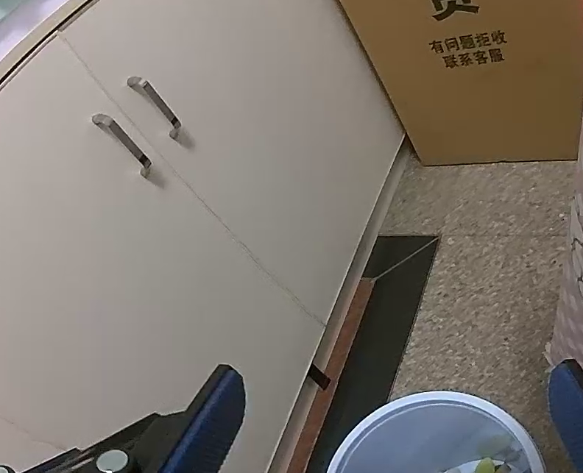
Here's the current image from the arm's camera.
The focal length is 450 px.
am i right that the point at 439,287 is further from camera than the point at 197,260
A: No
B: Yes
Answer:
B: Yes
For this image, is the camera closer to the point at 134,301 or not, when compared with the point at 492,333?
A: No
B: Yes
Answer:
B: Yes
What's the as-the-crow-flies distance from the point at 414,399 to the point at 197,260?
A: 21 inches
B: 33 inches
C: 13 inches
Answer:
C: 13 inches
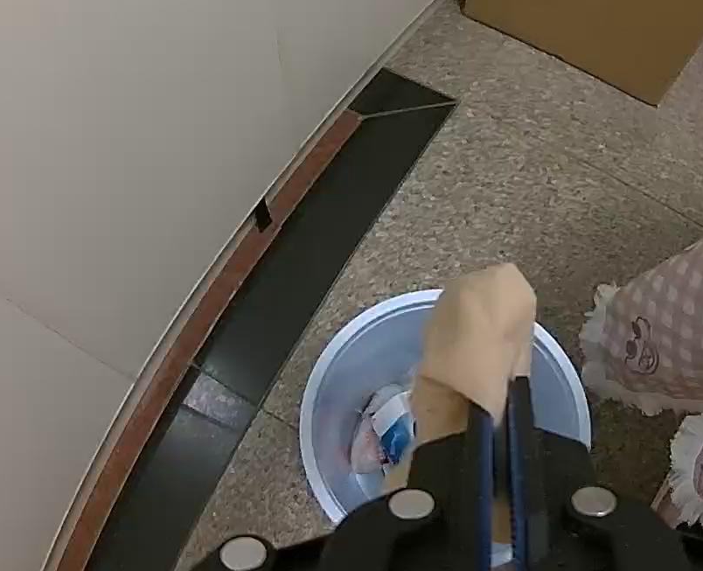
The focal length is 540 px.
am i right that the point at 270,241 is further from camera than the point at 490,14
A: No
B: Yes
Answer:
A: No
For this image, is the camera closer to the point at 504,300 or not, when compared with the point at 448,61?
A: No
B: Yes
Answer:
B: Yes
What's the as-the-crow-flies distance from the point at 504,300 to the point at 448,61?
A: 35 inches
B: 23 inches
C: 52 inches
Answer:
A: 35 inches
